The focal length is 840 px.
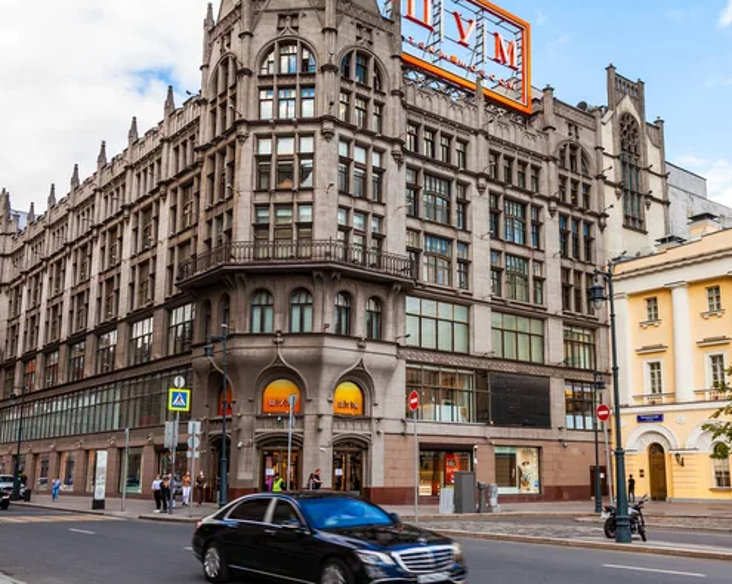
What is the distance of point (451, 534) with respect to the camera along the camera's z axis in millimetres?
23910

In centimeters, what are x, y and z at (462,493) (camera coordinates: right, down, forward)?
(398, 832, 3488)

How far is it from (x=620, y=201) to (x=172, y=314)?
1236 inches

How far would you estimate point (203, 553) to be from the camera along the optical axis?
525 inches

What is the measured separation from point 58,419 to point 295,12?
1453 inches

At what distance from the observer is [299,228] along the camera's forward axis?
41050 mm

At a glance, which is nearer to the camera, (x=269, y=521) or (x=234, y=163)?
(x=269, y=521)

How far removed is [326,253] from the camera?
39.8 m

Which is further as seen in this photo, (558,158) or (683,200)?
(683,200)

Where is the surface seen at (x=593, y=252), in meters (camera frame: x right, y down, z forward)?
(15.23, -2.68, 55.99)

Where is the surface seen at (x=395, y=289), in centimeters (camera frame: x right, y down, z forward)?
(152, -16, 4305)

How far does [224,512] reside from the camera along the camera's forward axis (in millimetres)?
13371

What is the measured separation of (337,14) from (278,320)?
53.9ft

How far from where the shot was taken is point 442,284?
154 ft

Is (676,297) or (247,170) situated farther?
(676,297)

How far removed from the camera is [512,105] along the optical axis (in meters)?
53.9

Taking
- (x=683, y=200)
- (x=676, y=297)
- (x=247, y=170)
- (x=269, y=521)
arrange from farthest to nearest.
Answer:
1. (x=683, y=200)
2. (x=676, y=297)
3. (x=247, y=170)
4. (x=269, y=521)

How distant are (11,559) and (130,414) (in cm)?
3668

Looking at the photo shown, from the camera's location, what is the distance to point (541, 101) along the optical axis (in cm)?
5549

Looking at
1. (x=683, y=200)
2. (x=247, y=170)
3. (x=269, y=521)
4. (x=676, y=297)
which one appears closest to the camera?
(x=269, y=521)

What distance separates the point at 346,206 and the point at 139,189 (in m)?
20.5

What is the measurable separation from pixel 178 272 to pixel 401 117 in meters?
15.0

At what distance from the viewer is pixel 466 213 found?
49.2 m
